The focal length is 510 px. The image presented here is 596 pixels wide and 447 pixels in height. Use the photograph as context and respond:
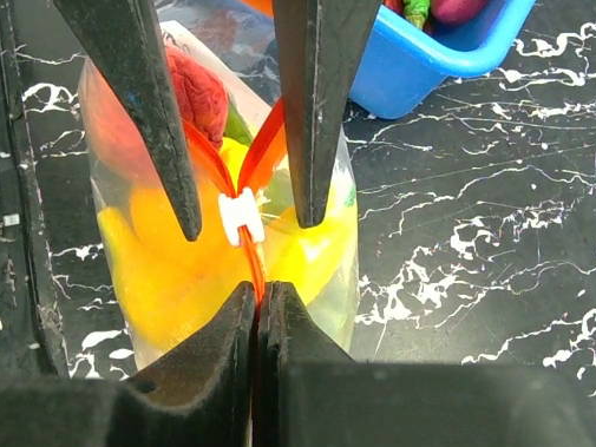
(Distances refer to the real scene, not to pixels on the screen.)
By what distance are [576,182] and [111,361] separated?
0.431 meters

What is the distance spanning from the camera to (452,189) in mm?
448

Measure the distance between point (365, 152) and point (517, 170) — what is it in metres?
0.146

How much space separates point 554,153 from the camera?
487 millimetres

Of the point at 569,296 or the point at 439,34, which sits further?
the point at 439,34

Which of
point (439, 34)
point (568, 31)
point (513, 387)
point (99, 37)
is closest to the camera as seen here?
point (513, 387)

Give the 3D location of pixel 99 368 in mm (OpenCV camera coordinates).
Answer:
(-133, 97, 338)

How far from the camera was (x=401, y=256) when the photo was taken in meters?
0.415

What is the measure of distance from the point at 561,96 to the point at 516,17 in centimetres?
19.2

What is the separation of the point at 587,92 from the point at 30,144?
52.3 centimetres

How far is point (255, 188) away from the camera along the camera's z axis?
5.72 inches

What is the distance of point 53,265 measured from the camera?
35.6 centimetres

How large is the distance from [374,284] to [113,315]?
0.639 feet

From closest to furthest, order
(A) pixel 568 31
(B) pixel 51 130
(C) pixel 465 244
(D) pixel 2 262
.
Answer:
(D) pixel 2 262 < (B) pixel 51 130 < (C) pixel 465 244 < (A) pixel 568 31

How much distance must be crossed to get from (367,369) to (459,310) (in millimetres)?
400

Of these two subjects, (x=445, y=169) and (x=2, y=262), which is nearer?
(x=2, y=262)

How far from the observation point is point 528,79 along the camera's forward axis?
51.4 cm

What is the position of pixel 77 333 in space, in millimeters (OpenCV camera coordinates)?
(-150, 75, 343)

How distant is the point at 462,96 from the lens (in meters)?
0.488

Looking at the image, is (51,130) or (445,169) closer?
(51,130)

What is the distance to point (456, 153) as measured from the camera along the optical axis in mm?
463

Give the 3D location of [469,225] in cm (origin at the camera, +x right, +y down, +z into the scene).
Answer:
(14.6, 0.2, 43.9)

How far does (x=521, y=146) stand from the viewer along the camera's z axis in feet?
1.580
